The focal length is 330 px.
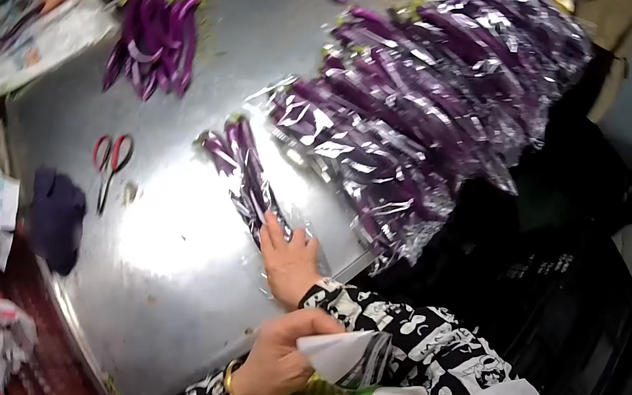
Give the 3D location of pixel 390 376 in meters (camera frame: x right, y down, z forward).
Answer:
(0.100, 0.231, 0.375)

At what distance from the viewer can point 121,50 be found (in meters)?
0.71

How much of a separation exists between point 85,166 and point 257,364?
653 mm

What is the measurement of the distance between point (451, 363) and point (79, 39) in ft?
3.93

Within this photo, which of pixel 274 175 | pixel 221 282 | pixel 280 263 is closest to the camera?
pixel 280 263

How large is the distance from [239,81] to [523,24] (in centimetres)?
73.8

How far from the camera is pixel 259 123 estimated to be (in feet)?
2.09

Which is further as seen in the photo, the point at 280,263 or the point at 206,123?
the point at 206,123

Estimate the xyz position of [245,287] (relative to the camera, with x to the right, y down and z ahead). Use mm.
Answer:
(-125, 160, 565)

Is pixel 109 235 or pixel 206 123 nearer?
pixel 109 235

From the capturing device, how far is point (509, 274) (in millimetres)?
881

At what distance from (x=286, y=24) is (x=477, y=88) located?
533 mm

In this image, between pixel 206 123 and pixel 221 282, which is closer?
pixel 221 282

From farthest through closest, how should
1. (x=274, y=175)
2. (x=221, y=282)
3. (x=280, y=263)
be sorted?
(x=274, y=175)
(x=221, y=282)
(x=280, y=263)

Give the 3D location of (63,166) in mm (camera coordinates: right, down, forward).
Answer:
(-608, -72, 628)

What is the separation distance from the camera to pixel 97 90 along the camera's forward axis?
0.69 meters

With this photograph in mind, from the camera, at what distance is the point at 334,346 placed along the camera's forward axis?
9.40 inches

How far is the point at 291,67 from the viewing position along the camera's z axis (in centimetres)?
75.6

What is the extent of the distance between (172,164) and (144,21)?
0.46m

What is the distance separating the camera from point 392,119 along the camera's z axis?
62.4 cm

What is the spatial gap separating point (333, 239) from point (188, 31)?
2.188 ft

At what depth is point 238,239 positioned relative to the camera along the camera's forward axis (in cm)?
58.9

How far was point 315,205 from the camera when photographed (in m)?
0.62
